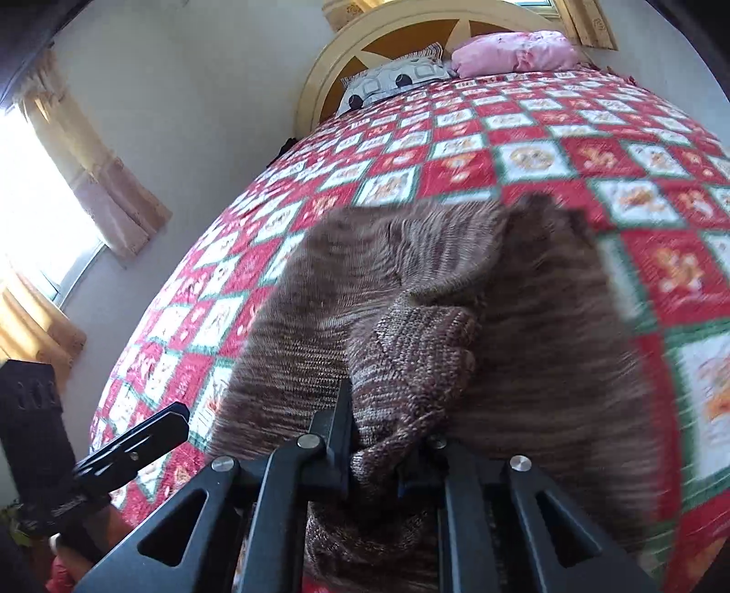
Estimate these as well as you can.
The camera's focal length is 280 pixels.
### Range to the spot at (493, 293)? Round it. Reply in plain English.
Relative to the camera, the spot at (493, 293) sits at a depth of 12 cm.

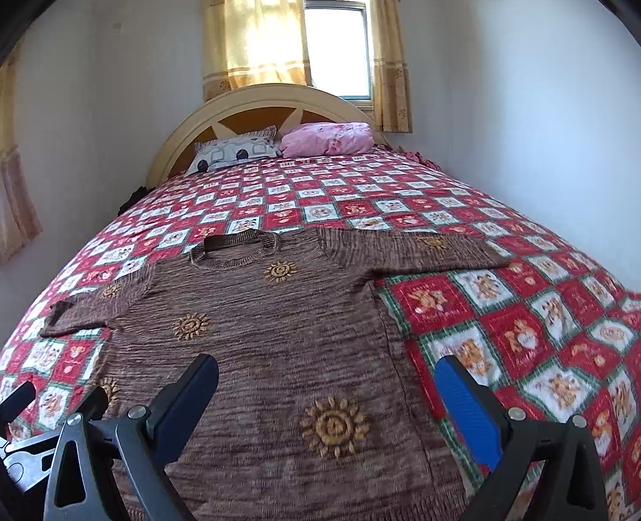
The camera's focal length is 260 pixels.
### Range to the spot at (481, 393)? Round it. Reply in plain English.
Relative to the camera, the spot at (481, 393) sits at a depth of 7 cm.

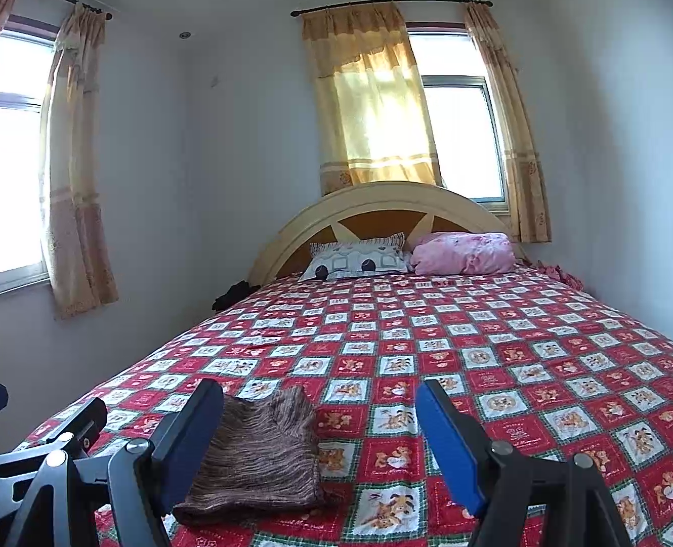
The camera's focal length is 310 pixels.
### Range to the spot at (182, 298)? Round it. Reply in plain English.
Relative to the camera, the spot at (182, 298) sits at a depth of 198 cm.

